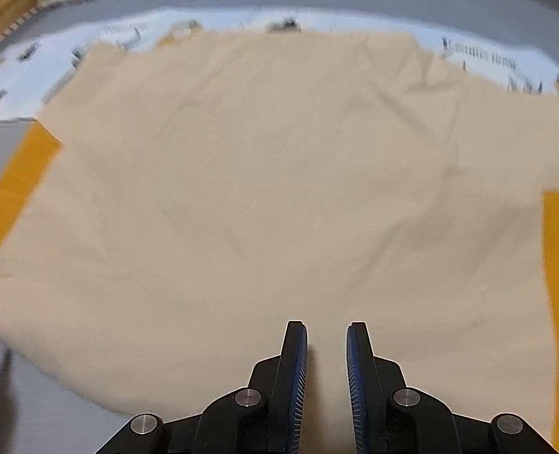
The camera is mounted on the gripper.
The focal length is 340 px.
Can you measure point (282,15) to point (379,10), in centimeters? roughly 16.3 cm
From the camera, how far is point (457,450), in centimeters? roughly 5.1 cm
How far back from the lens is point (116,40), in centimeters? roughly 48.0 cm
